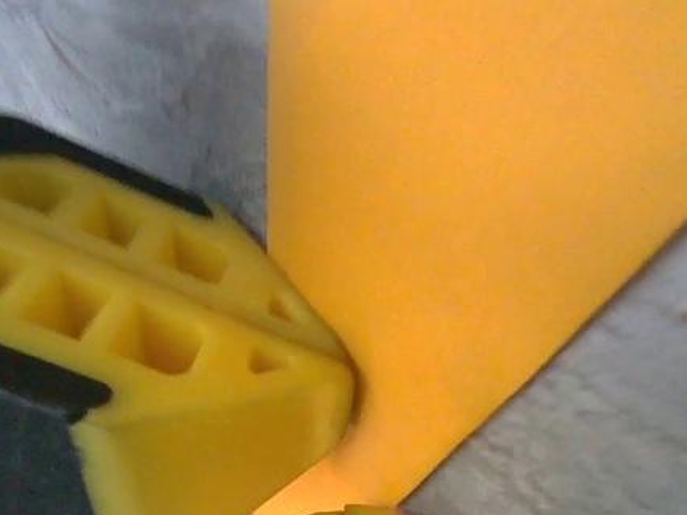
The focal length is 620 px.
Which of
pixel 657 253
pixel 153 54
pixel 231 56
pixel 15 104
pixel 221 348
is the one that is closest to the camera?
pixel 657 253

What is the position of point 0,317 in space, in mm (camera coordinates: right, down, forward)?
(-39, 7, 69)

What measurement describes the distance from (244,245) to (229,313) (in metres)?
0.018

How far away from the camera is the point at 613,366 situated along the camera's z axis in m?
0.063

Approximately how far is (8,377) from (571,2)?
0.066 meters

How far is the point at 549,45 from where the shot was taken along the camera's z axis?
2.36 inches

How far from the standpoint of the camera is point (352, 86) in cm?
8.1

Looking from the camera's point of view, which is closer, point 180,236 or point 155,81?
point 180,236

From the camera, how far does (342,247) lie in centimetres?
8.8

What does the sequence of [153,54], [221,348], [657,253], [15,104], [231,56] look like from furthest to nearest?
[15,104]
[153,54]
[231,56]
[221,348]
[657,253]

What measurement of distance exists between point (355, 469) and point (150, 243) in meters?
0.048

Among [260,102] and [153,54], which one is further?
[153,54]

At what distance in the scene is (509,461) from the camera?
0.075m

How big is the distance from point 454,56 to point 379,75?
0.012 m

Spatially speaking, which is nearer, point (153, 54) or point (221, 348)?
point (221, 348)

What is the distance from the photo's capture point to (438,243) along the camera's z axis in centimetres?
7.5

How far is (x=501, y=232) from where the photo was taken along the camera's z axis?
68 mm

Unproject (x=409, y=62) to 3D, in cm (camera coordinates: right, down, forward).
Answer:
(0.8, -2.2, 7.3)

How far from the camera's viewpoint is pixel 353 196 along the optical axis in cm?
8.4

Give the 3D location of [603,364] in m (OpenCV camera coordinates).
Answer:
(0.027, 0.011, 0.064)

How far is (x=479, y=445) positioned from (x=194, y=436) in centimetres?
3.6

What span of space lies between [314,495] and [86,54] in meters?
0.113

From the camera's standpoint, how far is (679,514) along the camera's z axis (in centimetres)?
6.0
